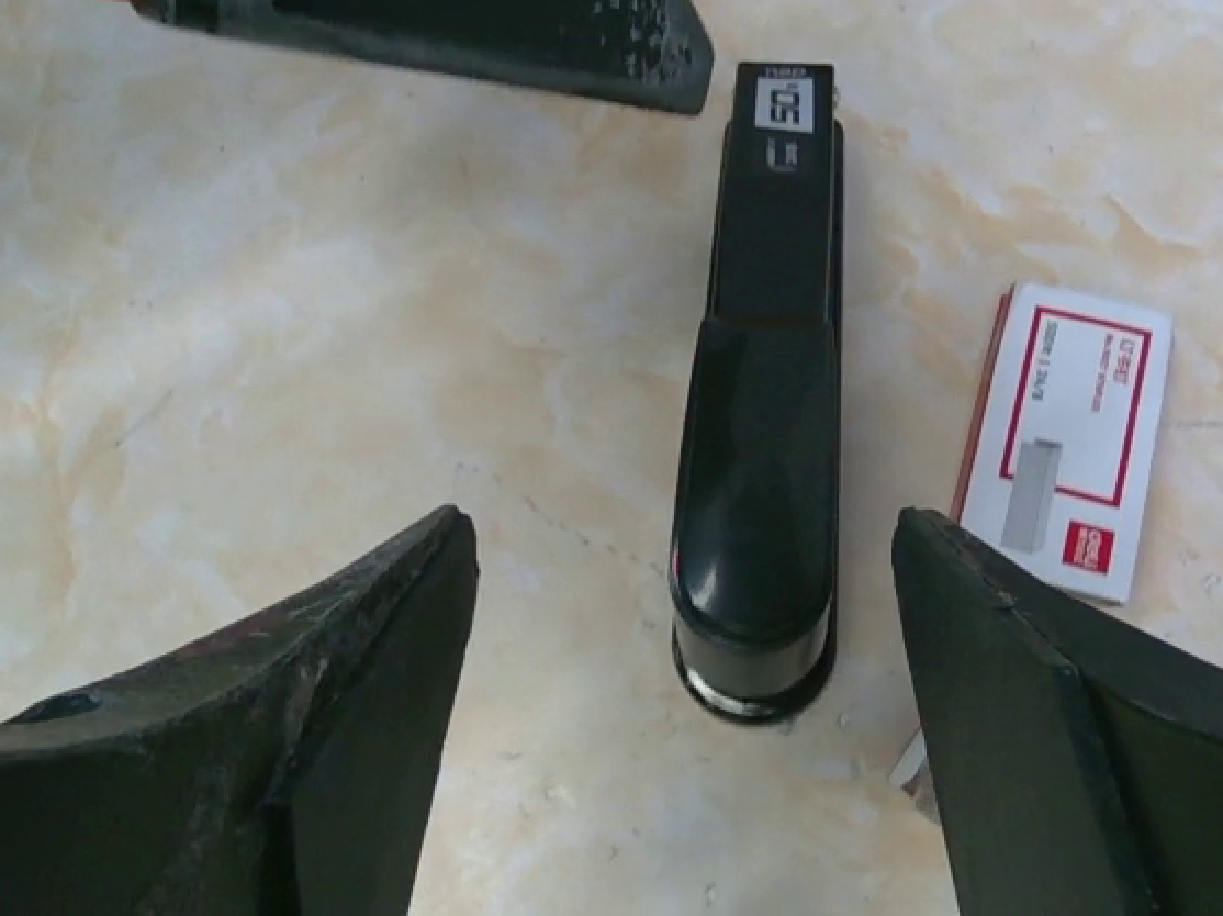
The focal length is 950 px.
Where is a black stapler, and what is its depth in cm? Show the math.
Pixel: (758, 464)
Edges: (690, 391), (839, 394)
Apparent span = √((839 − 690)² + (394 − 391)²) = 149 px
Actual span ≈ 2.7 cm
Depth = focal length × actual span / apparent span = 950 × 2.7 / 149 = 17.2 cm
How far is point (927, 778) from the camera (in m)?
0.203
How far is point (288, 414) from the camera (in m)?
0.244
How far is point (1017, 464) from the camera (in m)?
0.213
